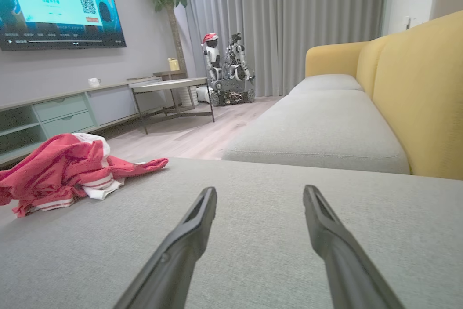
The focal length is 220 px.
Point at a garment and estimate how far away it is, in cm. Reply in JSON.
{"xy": [59, 173], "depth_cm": 39.0}
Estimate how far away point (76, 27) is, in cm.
203.6
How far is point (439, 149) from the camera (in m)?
0.492
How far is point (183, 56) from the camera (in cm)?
325.7
